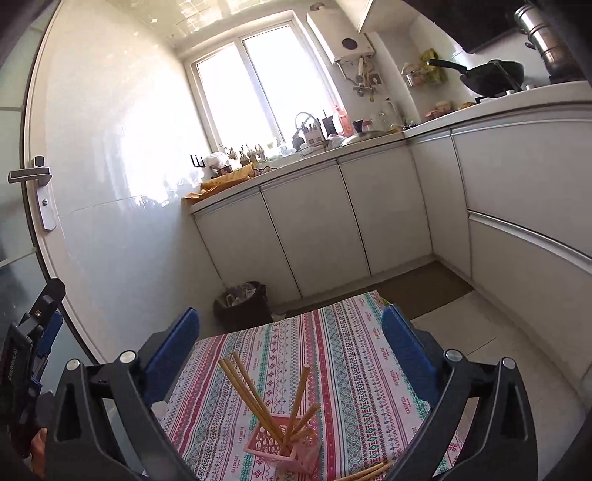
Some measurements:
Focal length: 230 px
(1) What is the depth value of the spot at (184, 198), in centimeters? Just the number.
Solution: 110.3
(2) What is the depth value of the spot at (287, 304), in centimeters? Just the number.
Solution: 126.1
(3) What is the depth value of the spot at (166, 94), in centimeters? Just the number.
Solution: 109.0
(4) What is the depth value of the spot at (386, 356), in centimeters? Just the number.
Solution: 40.9
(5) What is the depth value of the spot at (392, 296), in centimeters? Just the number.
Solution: 106.6
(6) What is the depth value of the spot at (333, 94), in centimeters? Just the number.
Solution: 144.3
